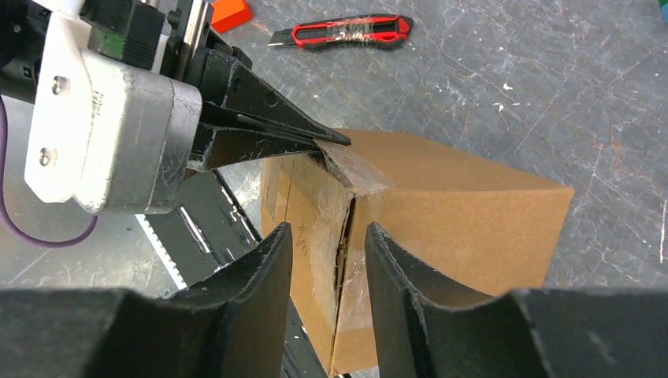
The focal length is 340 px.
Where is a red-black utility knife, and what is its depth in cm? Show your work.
Position in the image: (381, 31)
Opposite edges: (276, 32), (410, 32)
Size in the image = 410 − 276 = 134 px
Real size ≈ 16.6 cm
Depth = focal length × real size ÷ size in the image = 340 × 16.6 ÷ 134 = 42.1 cm
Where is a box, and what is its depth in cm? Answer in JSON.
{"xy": [469, 212], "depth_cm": 18.4}
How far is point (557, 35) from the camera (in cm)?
38.9
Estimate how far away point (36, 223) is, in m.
0.491
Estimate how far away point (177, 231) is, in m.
0.453
